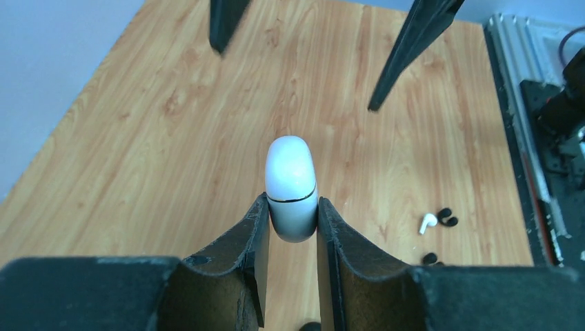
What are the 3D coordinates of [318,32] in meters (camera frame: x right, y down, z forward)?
(0.041, -0.272, 0.593)

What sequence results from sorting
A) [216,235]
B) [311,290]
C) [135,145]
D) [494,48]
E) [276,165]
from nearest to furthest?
[276,165], [311,290], [216,235], [135,145], [494,48]

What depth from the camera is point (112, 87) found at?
0.49m

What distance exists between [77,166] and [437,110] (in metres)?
0.57

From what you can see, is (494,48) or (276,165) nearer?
(276,165)

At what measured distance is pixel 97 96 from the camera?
0.48 metres

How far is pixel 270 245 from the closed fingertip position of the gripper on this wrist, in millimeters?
250

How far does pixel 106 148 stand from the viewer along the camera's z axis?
0.43 m

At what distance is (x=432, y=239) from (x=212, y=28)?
1.239ft

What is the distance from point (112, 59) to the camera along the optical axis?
1.699 ft

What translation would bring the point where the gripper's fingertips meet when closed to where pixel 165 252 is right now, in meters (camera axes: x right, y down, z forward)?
(-0.164, 0.088, 0.220)

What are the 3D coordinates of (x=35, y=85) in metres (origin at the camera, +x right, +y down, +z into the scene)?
(-0.359, -0.113, 0.403)

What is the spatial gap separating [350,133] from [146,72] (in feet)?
1.19

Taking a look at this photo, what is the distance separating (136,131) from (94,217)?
139 mm

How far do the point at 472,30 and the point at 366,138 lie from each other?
395mm

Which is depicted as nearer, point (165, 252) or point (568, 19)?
point (165, 252)

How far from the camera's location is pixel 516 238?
0.41 metres

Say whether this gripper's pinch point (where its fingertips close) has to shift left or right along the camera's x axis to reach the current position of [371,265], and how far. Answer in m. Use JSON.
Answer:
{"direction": "right", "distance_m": 0.019}

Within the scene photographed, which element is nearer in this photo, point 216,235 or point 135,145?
point 216,235

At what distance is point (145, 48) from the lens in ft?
1.76

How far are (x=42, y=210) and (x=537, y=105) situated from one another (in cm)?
79.1

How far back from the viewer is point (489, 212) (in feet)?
1.40

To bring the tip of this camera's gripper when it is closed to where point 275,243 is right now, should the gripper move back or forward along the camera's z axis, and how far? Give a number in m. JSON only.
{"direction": "forward", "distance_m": 0.235}

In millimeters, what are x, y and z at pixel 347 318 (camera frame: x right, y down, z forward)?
(11, 33, 65)

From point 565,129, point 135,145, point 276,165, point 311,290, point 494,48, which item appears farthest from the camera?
point 494,48

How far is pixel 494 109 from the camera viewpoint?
52.4 cm

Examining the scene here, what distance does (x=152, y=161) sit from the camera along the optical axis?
1.406 ft
